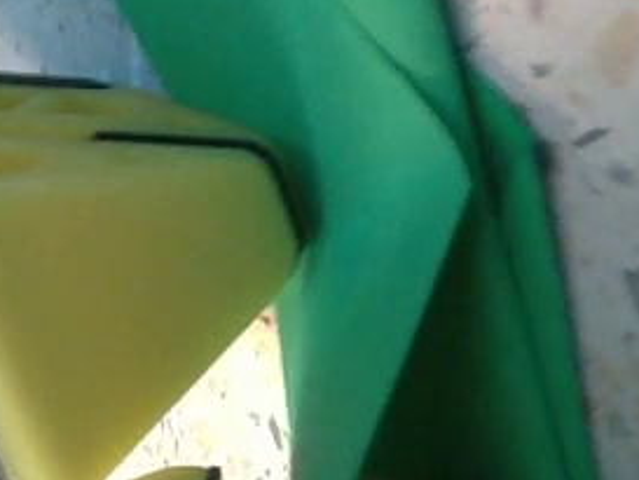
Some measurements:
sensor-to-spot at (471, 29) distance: 0.079 m.
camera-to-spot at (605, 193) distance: 0.070 m.
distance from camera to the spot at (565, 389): 0.077 m.
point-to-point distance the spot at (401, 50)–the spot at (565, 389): 0.032 m.
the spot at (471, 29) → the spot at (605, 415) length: 0.033 m.
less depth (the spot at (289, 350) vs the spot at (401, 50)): The spot at (401, 50).
